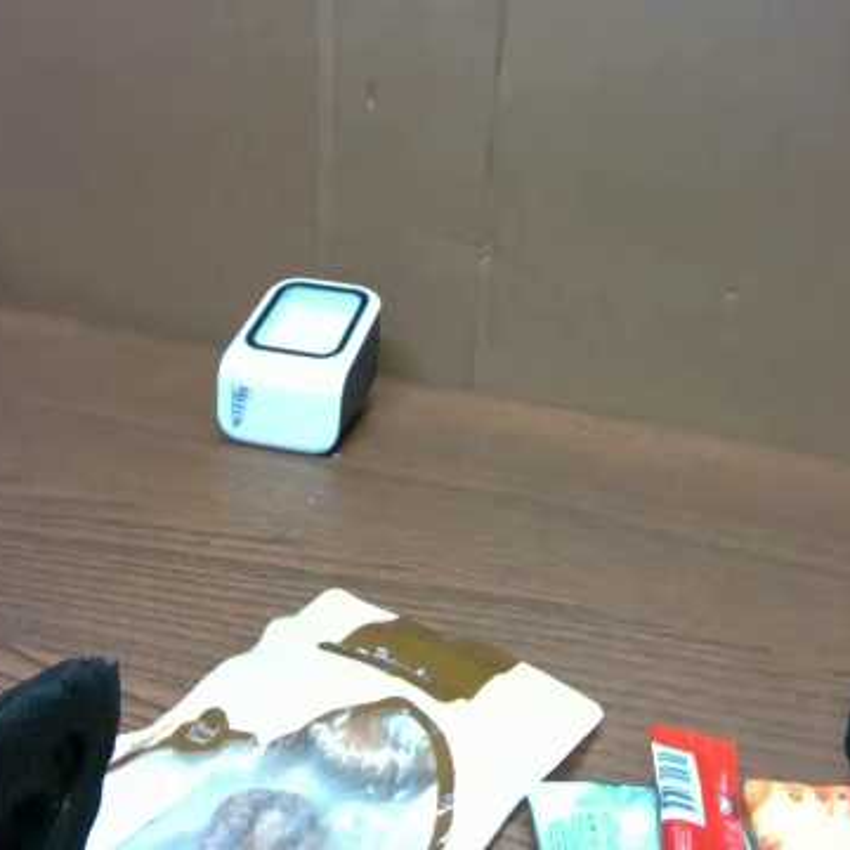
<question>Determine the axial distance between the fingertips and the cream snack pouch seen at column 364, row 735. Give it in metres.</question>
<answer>0.138 m</answer>
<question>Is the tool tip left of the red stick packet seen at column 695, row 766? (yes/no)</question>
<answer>yes</answer>
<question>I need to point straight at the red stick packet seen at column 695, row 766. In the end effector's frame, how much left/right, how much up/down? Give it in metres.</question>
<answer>right by 0.074 m / down by 0.156 m</answer>
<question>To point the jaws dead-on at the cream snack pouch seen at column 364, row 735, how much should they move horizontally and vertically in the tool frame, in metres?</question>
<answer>left by 0.046 m / down by 0.153 m</answer>
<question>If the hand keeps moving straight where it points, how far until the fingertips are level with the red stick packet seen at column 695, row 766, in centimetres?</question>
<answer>12.7 cm</answer>
